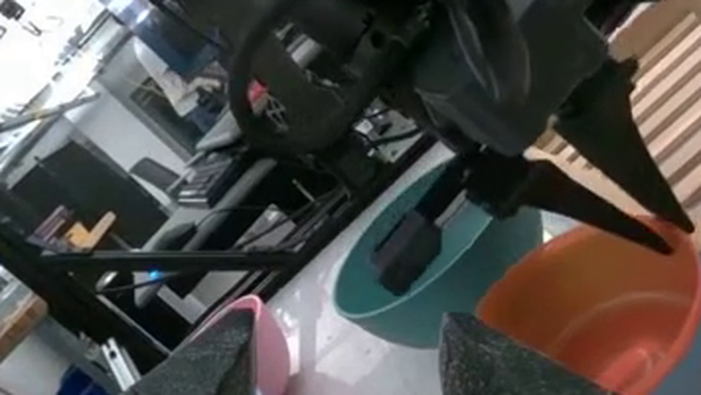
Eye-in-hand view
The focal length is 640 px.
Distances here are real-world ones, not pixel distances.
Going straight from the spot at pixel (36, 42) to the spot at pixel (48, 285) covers 360.0 cm.
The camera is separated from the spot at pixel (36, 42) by 380.8 cm.
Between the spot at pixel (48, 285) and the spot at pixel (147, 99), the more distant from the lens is the spot at pixel (147, 99).
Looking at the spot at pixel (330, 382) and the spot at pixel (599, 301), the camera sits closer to the spot at pixel (599, 301).
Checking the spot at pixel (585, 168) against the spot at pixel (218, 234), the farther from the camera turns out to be the spot at pixel (218, 234).
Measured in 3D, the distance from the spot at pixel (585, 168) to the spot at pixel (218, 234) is 76.3 cm.
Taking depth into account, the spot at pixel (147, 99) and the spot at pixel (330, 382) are 392.5 cm apart.
